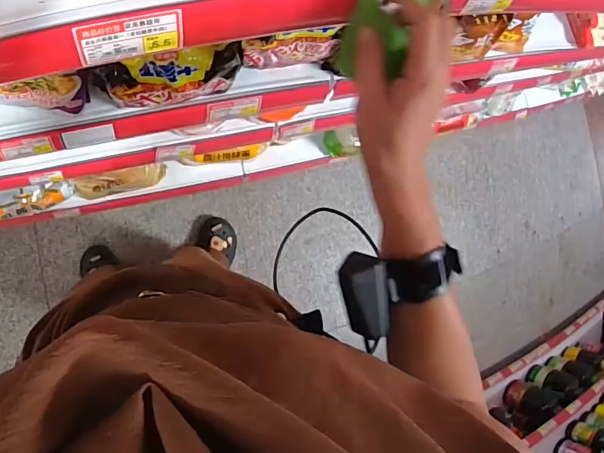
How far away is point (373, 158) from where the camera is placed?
1.103 ft

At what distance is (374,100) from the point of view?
0.32 meters

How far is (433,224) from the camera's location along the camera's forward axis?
35.4 cm

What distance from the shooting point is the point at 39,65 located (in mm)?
253

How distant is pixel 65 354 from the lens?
14.6 centimetres

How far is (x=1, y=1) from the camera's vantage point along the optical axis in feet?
0.74

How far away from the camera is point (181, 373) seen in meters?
0.15

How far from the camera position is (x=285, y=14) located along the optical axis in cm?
30.9

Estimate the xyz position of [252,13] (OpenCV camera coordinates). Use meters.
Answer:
(-0.028, -0.147, 0.299)

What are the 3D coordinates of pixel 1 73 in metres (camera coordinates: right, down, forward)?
(-0.192, -0.098, 0.242)

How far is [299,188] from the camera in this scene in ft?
4.57

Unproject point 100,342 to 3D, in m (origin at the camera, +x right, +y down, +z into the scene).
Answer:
(-0.068, 0.043, 0.151)
